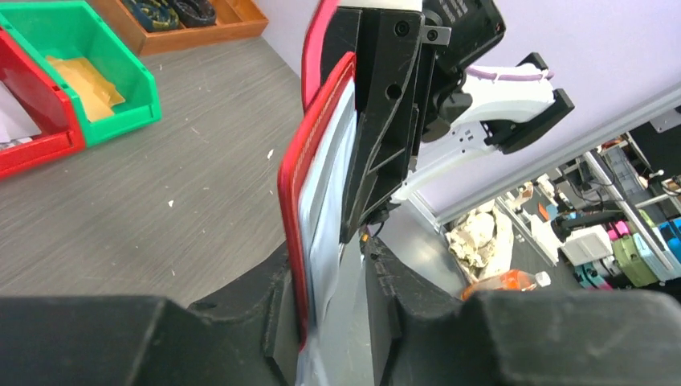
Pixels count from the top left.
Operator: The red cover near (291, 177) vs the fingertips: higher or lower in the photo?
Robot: Higher.
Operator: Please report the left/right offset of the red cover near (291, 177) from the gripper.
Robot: 1.0cm to the left.
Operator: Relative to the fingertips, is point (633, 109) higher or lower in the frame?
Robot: Higher.
